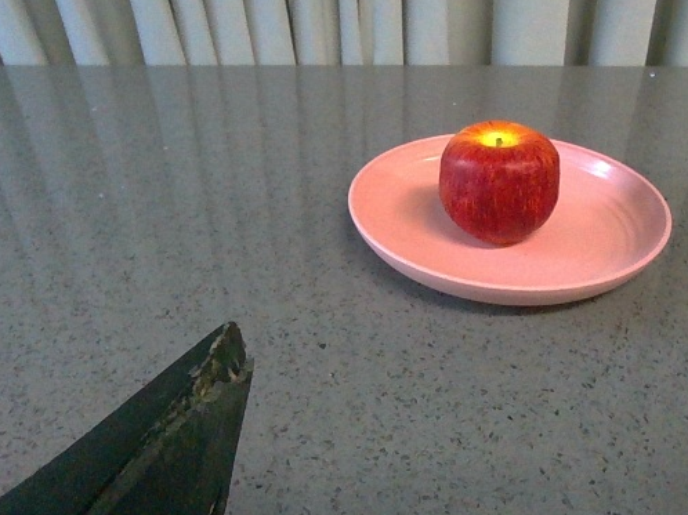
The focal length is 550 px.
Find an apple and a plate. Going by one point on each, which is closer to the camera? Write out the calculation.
Apple: at (498, 170), depth ≈ 29.8 cm
Plate: at (608, 225), depth ≈ 35.2 cm
Comparison: 29.8 < 35.2
Closer: apple
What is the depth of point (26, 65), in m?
0.707
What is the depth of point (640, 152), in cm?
47.7
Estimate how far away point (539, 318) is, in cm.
28.4
